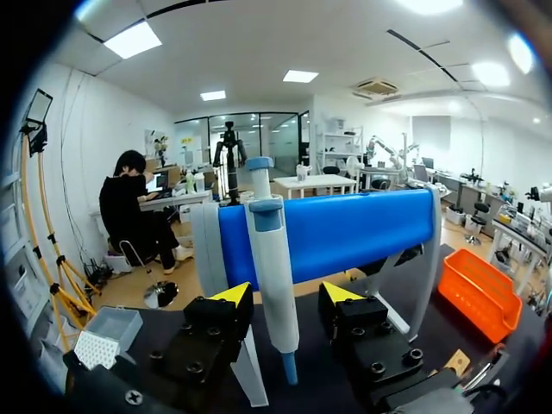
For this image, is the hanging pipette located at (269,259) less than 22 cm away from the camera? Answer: Yes
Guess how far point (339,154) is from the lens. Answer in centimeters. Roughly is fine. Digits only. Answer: 432
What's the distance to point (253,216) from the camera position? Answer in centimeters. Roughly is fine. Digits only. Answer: 11
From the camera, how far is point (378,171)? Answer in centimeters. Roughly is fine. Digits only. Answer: 280
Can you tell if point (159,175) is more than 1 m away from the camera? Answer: Yes
